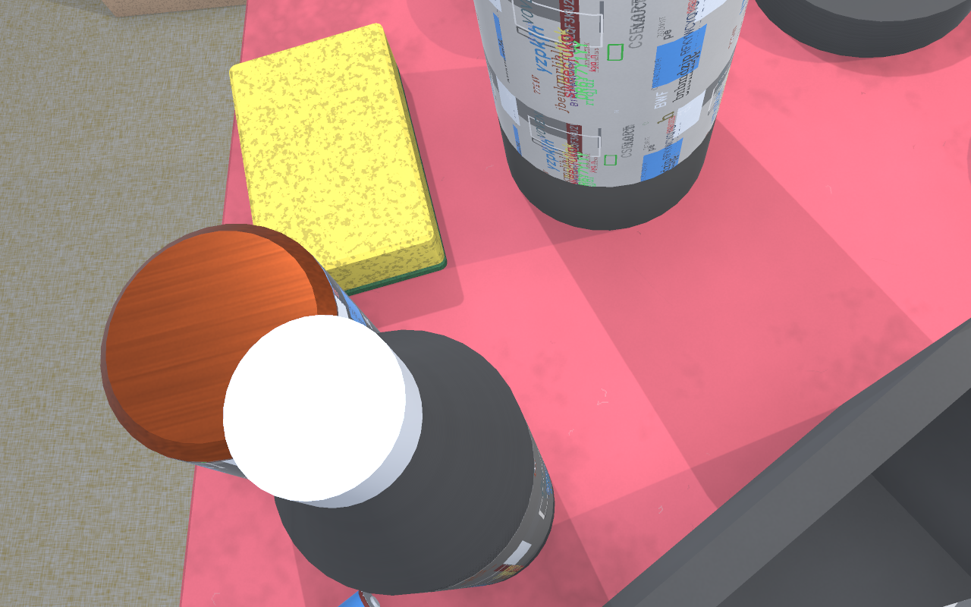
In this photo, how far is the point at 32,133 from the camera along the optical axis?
1.43 m

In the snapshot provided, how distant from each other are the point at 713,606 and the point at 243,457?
108mm

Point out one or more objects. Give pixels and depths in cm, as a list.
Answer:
- sponge (338, 158): 32.0 cm

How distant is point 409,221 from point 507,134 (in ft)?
0.17

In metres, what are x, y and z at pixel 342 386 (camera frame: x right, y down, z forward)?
(-0.023, 0.013, 0.125)

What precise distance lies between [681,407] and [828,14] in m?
0.17

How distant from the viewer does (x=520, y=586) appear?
289 mm

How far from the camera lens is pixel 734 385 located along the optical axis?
303 millimetres

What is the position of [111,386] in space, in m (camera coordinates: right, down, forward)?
(-0.097, 0.022, 0.203)

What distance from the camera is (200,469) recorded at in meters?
0.32

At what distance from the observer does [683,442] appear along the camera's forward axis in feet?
0.98

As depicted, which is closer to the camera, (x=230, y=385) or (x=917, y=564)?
(x=230, y=385)

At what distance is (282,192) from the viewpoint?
0.32 metres

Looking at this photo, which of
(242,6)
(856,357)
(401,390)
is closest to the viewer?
(401,390)

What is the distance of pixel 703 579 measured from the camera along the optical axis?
0.564ft

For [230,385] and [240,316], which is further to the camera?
[240,316]

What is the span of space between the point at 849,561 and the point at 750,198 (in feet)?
0.48

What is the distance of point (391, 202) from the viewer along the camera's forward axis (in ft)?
1.02
